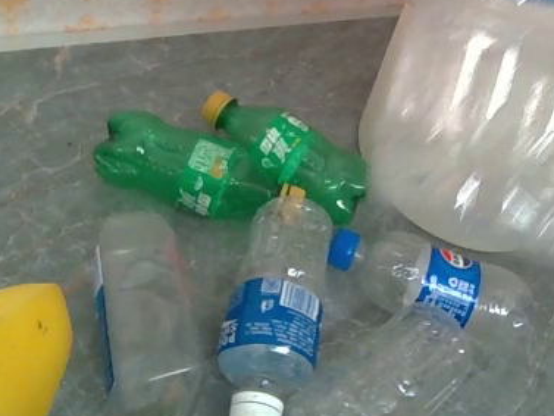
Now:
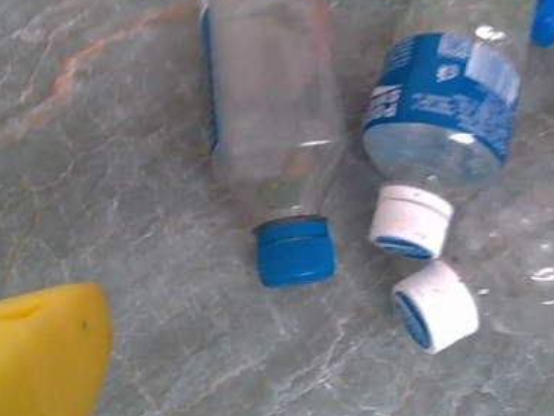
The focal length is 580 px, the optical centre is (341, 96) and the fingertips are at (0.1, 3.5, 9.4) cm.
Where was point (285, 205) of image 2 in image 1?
out of view
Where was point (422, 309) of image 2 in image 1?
out of view
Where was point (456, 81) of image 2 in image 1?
[273, 310]
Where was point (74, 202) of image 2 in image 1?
out of view
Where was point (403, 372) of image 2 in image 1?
out of view
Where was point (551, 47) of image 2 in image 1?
[350, 269]
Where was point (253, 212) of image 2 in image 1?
out of view
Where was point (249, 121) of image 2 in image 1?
[134, 362]
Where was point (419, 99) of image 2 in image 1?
[250, 326]
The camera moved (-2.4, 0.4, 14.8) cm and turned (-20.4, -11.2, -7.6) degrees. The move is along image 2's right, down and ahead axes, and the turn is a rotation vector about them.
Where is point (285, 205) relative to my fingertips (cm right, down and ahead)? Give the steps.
In image 1: out of view, so can't triangulate
Depth: about 22.0 cm
Right of the camera = (x - centre x) * depth / focal length = (285 - 341) * 22.0 / 580 = -2.1 cm
Down from the camera = (y - centre y) * depth / focal length = (205 - 96) * 22.0 / 580 = 4.1 cm
Offset = (right, down, depth) - fingertips = (-2.1, 4.1, 22.0) - (0.1, 3.5, 9.4) = (-2.2, 0.6, 12.6) cm
Would closing now pinch that exact spot? no
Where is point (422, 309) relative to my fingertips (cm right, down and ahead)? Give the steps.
In image 1: out of view, so can't triangulate
Depth: about 22.0 cm
Right of the camera = (x - centre x) * depth / focal length = (422 - 341) * 22.0 / 580 = 3.1 cm
Down from the camera = (y - centre y) * depth / focal length = (309 - 96) * 22.0 / 580 = 8.1 cm
Offset = (right, down, depth) - fingertips = (3.1, 8.1, 22.0) - (0.1, 3.5, 9.4) = (3.0, 4.6, 12.6) cm
Would closing now pinch that exact spot? no
